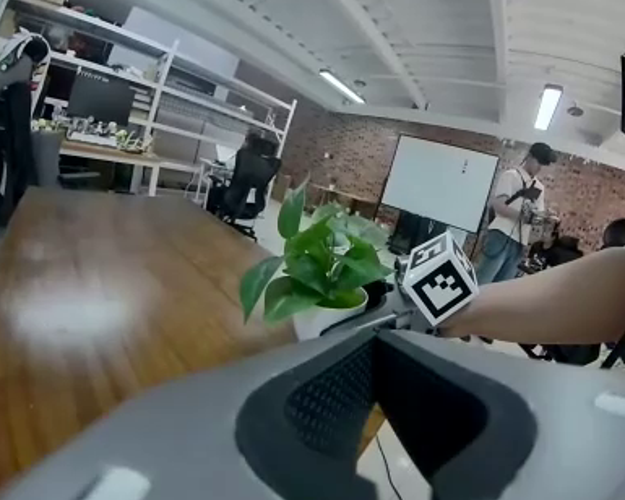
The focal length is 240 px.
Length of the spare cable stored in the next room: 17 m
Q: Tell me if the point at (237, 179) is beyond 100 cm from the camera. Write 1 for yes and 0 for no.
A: 1
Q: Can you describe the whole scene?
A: A grey and black gripper fills the bottom of the view, with a wooden table to the left and a green plant in a white pot just ahead. An arm reaches in from the right near a cube printed with black-and-white markers. Behind them are white shelves, an office chair, a whiteboard, a brick wall and a standing person in a dark cap.
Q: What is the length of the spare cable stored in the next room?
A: The spare cable is 17 m long.
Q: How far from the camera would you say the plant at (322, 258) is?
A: 29 cm.
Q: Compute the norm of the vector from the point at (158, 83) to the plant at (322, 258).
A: 313 cm.
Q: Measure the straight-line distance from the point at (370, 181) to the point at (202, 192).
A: 286 cm.
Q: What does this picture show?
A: A gripper's view of a leafy green potted plant at a wooden table in a workshop-like room, with a person's arm and a black-and-white marker cube close by.
